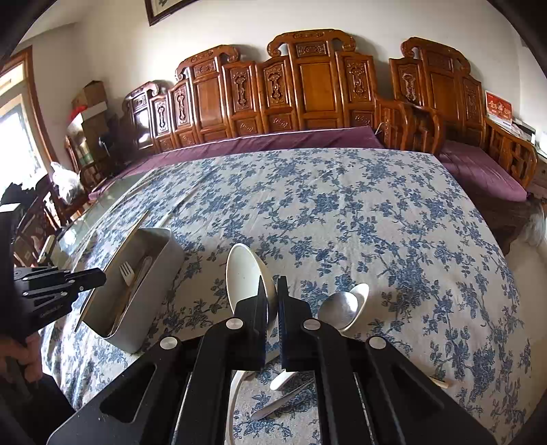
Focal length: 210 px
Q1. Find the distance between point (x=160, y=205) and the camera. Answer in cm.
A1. 50 cm

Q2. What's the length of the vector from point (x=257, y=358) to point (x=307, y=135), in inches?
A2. 44 in

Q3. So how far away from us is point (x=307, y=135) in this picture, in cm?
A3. 102 cm

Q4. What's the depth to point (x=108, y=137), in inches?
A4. 51 in

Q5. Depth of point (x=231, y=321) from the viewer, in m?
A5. 0.08 m

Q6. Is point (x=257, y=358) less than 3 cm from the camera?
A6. no

